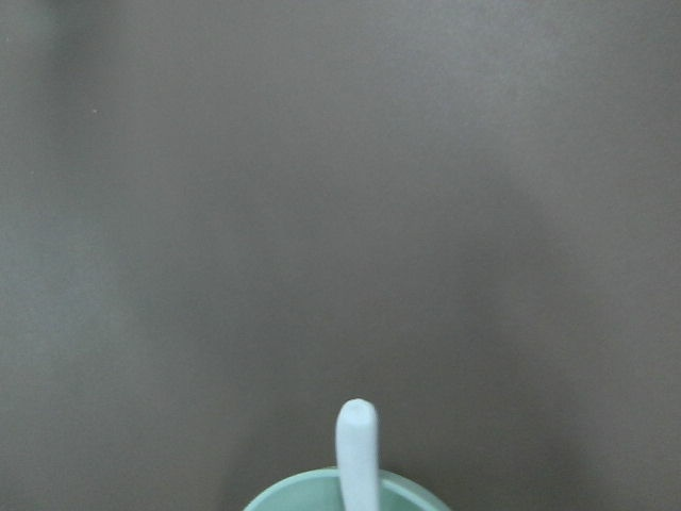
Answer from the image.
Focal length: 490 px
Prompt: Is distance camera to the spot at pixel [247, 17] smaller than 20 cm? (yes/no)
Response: No.

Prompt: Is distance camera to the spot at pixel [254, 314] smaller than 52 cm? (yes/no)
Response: Yes.

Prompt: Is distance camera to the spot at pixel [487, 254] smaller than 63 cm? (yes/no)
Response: Yes.

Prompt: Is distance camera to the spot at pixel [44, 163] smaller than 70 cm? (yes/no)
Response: Yes.

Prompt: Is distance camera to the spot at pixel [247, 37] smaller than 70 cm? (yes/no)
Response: Yes.

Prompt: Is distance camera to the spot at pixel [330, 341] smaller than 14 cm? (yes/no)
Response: No.

